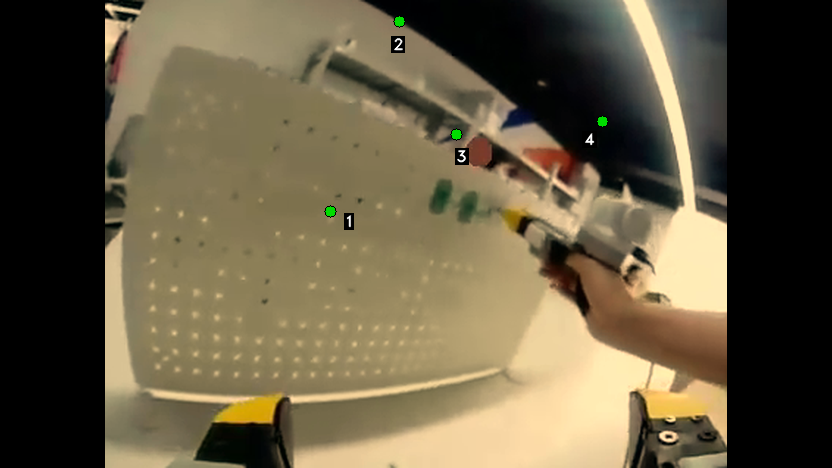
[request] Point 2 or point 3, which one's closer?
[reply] point 2
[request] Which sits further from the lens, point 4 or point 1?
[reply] point 4
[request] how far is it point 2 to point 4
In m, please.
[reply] 2.70
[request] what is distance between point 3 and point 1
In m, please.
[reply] 3.22
